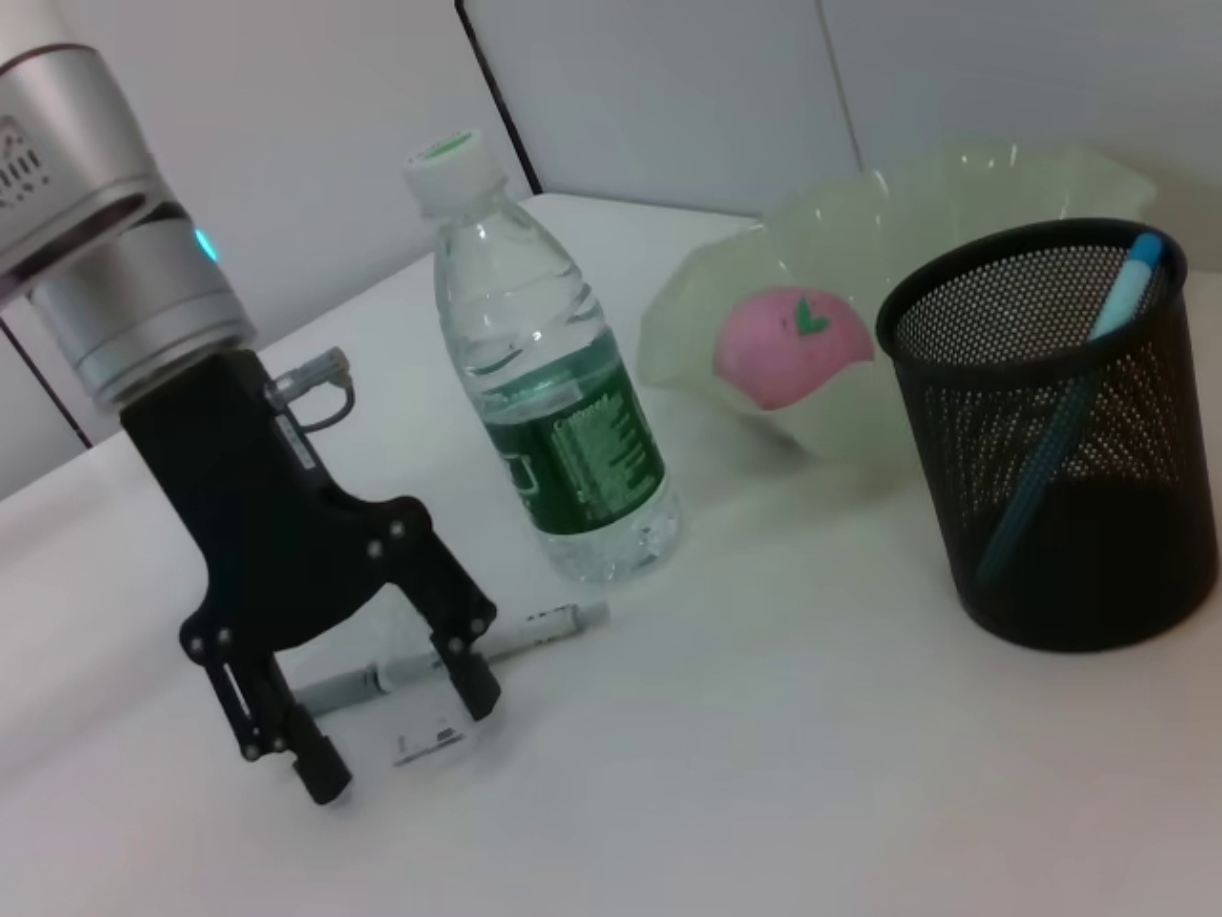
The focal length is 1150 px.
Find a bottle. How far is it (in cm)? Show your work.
Location: (543, 421)
Edges: (439, 143), (633, 571)
Span in pixels = √((633 − 439)² + (571 − 143)²) = 470 px
True span ≈ 17.9 cm
Depth = focal length × true span / span in pixels = 1150 × 17.9 / 470 = 43.8 cm
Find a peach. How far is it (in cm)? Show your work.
Location: (785, 350)
Edges: (724, 379), (849, 305)
Span in pixels = √((849 − 724)² + (379 − 305)²) = 145 px
True span ≈ 6.1 cm
Depth = focal length × true span / span in pixels = 1150 × 6.1 / 145 = 48.4 cm
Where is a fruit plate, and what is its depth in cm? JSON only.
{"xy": [993, 199], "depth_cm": 54.4}
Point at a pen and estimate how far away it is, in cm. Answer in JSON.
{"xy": [409, 671], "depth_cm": 45.5}
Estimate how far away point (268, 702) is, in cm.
37.6
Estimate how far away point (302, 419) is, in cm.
73.5
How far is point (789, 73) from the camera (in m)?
0.65
